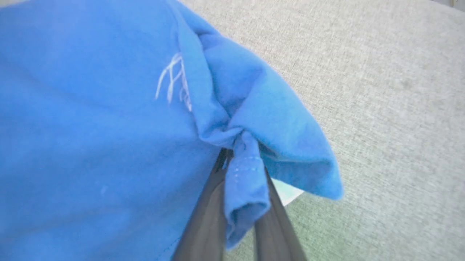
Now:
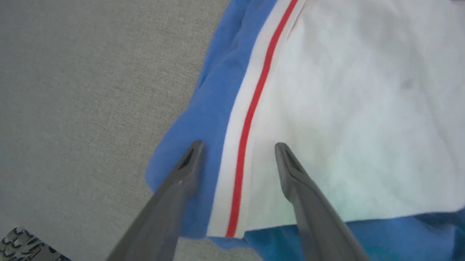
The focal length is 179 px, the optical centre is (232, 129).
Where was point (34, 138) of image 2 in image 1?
out of view
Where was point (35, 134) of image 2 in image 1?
out of view
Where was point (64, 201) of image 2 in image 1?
out of view
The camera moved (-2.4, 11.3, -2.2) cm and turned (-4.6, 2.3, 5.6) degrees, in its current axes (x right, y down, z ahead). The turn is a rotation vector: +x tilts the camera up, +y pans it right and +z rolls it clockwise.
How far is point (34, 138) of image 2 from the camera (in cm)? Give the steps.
Match in image 1: out of view, so can't triangulate
Depth by eye ≈ 14.7 cm
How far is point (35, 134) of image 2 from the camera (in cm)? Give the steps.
Match in image 1: out of view, so can't triangulate
Depth by eye ≈ 14.8 cm
